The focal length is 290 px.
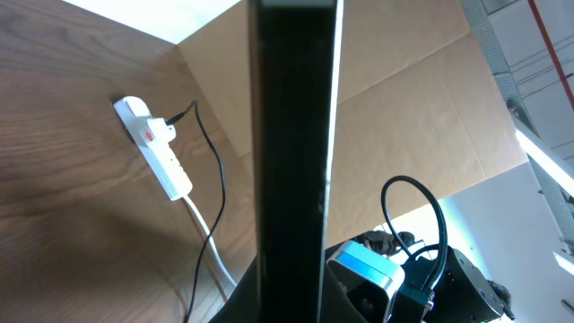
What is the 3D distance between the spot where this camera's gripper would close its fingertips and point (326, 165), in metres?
0.057

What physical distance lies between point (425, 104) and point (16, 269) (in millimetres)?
906

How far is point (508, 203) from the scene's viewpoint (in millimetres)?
3271

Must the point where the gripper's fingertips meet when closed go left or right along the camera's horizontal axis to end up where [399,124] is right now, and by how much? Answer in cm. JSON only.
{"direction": "right", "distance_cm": 32.6}

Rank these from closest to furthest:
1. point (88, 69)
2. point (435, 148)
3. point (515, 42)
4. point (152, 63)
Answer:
point (88, 69) < point (152, 63) < point (435, 148) < point (515, 42)

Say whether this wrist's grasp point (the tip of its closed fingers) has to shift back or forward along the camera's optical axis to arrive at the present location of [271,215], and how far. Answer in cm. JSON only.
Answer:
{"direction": "back", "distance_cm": 4.2}

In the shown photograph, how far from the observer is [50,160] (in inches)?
14.20

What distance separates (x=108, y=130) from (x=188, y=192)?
175 mm

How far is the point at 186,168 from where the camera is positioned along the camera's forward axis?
25.35 inches

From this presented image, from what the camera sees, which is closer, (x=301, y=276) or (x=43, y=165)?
(x=301, y=276)

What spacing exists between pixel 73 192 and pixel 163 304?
0.649ft

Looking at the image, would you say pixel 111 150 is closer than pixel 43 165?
No

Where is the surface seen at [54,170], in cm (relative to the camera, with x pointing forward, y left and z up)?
(35.9, 29.4, -1.1)

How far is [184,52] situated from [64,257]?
2.486 ft

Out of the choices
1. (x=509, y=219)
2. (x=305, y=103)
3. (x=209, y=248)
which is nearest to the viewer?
(x=305, y=103)

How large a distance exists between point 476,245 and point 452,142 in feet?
10.802

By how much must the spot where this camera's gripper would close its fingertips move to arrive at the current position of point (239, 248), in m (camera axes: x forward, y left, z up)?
(0.606, 0.119, -0.173)

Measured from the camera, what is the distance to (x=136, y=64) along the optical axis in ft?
2.134

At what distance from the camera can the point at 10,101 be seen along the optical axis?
348 millimetres

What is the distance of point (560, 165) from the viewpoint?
2.383 metres

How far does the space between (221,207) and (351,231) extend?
1.535ft

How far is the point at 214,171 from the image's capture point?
2.507 ft

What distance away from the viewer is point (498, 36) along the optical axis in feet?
8.552

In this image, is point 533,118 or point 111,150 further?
point 533,118

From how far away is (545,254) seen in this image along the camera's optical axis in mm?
3303

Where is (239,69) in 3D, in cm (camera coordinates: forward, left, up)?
(90.6, 15.5, 28.8)

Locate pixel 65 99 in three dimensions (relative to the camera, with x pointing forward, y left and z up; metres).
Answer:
(0.425, 0.331, 0.093)
